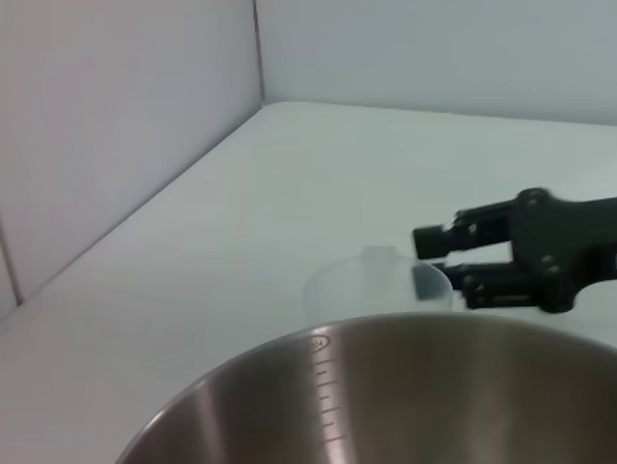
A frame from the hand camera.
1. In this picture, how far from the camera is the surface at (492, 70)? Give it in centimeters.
77.8 centimeters.
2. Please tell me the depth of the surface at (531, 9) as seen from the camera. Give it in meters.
0.740 meters.
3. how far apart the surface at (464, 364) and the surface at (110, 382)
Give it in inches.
8.4 inches.
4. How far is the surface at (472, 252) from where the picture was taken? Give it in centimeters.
56.6 centimeters.
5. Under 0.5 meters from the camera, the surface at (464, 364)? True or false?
True.
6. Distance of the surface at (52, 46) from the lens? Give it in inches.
22.1 inches.
